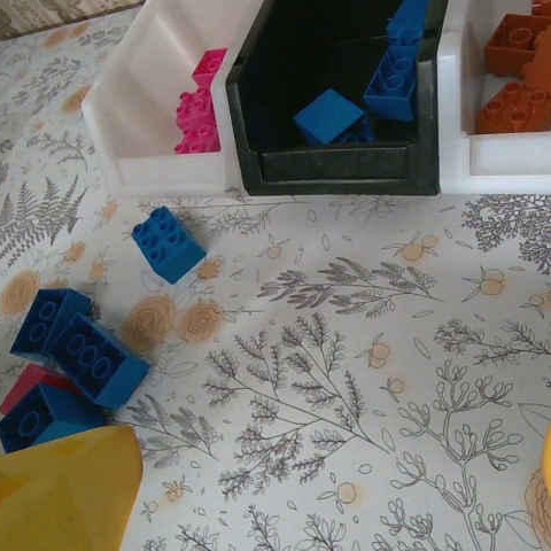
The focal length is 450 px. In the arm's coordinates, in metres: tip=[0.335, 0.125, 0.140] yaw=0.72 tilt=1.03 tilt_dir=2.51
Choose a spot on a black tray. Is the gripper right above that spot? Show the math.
Black tray: pixel (333, 170)
Spot straight below the gripper: (437, 497)
Error right in the picture ≈ -0.031 m
Error up in the picture ≈ 0.169 m
Picture right, in the arm's axes = (cos(yaw), sin(yaw)) = (cos(0.72), sin(0.72)) = (0.752, 0.659)
Picture up, in the arm's axes = (-sin(yaw), cos(yaw)) = (-0.659, 0.752)
Move = error right × picture right + error up × picture up = -0.031 × (0.752, 0.659) + 0.169 × (-0.659, 0.752) = (-0.135, 0.107) m
Goal = tip + move = (0.335, 0.125) + (-0.135, 0.107) = (0.200, 0.232) m
Distance to move = √((-0.135)² + 0.107²) = 0.172 m
Lined up (within 0.02 m)? 0.172 ≥ 0.02, so no
